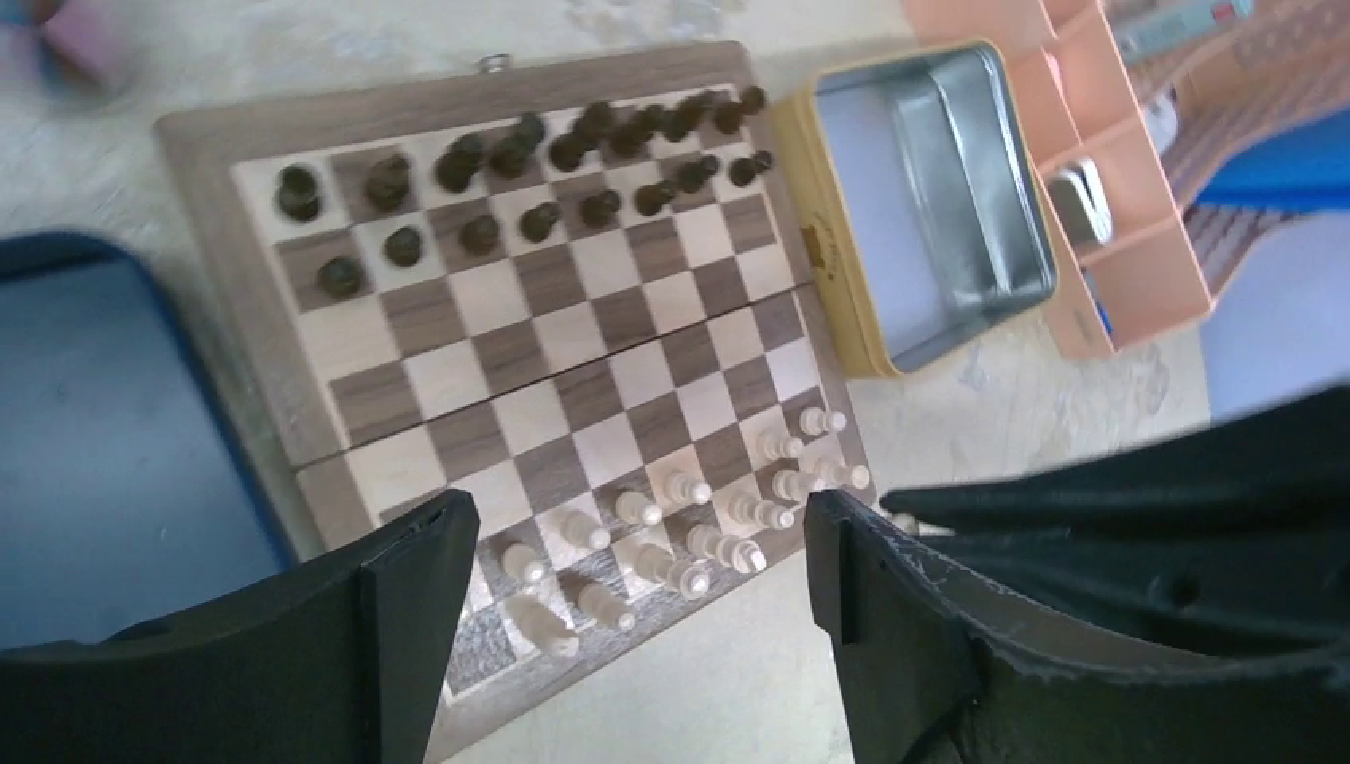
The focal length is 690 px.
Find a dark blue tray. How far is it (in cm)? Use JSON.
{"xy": [137, 524], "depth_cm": 26.6}
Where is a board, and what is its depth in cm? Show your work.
Pixel: (537, 373)
Edge pixels: (283, 445), (801, 247)
Size in the image = sqrt((801 - 283)**2 + (445 - 247)**2) = 555 px
Actual size ~ 28.1 cm
Distance from the camera = focal length * actual size / size in the image = 690 * 28.1 / 555 = 34.9 cm
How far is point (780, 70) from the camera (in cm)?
43.1
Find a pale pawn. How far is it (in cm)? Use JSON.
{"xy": [667, 572], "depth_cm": 32.1}
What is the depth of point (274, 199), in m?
0.27
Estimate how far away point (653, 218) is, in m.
0.35
